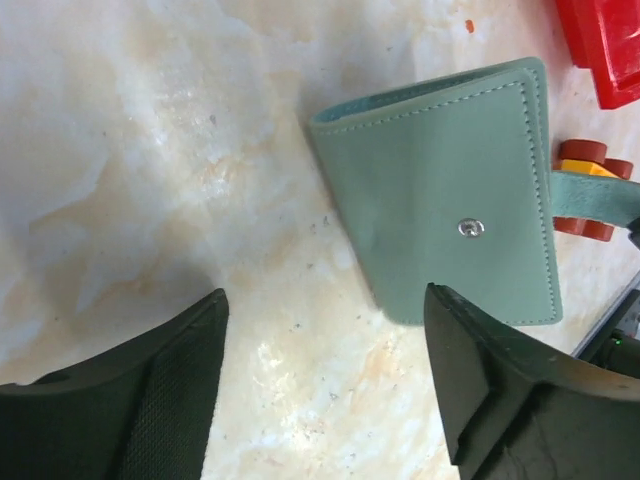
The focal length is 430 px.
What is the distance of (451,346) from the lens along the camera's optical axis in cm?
11.3

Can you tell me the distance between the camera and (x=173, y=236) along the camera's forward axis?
0.138 meters

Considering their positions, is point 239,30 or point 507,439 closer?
point 507,439

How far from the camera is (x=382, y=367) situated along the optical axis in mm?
226

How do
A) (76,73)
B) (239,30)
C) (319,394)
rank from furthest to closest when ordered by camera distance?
(319,394)
(239,30)
(76,73)

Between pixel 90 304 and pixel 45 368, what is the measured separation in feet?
0.070

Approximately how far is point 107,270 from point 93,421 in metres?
0.069

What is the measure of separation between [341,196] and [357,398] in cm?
11.0

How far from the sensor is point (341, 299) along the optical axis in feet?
0.633

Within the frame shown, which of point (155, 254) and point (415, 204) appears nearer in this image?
point (155, 254)

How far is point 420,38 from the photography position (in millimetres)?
183

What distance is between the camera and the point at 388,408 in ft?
0.784

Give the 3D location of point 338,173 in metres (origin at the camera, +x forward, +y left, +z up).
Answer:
(0.161, -0.007, 0.025)

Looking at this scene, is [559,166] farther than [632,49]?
Yes

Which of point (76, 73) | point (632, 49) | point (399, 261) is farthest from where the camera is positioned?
point (632, 49)

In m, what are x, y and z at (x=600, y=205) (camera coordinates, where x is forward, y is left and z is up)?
(0.153, -0.102, 0.013)

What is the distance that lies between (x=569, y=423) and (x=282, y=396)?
14.0cm

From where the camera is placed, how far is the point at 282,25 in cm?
14.3

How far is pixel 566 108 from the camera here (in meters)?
0.283

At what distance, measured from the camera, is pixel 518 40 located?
22.9 centimetres

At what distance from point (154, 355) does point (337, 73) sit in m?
0.119

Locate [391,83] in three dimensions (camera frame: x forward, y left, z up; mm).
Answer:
(180, -30, 65)

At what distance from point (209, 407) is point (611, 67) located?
0.871 feet
